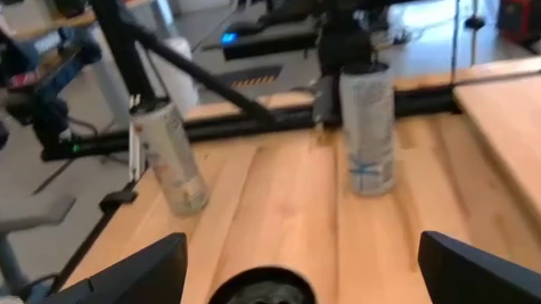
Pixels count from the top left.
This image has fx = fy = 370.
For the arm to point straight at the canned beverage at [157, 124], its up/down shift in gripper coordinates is 3.5 centimeters down.
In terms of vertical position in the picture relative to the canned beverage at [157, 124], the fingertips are further down.
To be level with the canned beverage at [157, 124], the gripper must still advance 33.9 centimeters.
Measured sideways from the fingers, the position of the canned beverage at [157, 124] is 14.8 centimeters to the left.
